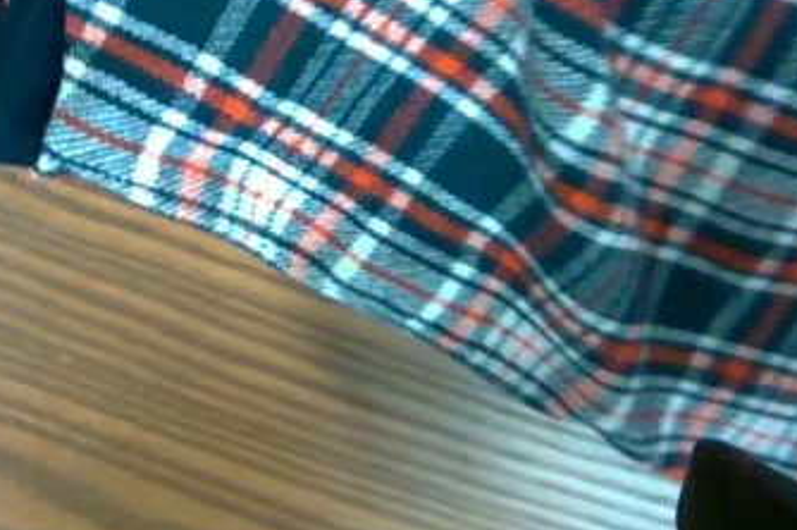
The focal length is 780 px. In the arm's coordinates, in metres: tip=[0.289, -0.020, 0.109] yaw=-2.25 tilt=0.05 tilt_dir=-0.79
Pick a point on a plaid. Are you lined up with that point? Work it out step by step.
Plaid: at (588, 48)
Spot straight below the gripper: (311, 157)
Offset right in the picture ≈ 0.060 m
Offset up in the picture ≈ 0.033 m
Picture right, in the arm's axes = (cos(yaw), sin(yaw)) = (cos(-2.25), sin(-2.25)) = (-0.628, -0.778)
Picture up, in the arm's axes = (-sin(yaw), cos(yaw)) = (0.778, -0.628)
Move = offset right * picture right + offset up * picture up = 0.060 * (-0.628, -0.778) + 0.033 * (0.778, -0.628) = (-0.012, -0.067) m
New position = tip + move = (0.289, -0.020) + (-0.012, -0.067) = (0.277, -0.087) m
Length of the move = sqrt((-0.012)^2 + (-0.067)^2) = 0.068 m
Lined up (within 0.02 m)? 0.068 >= 0.02, so no
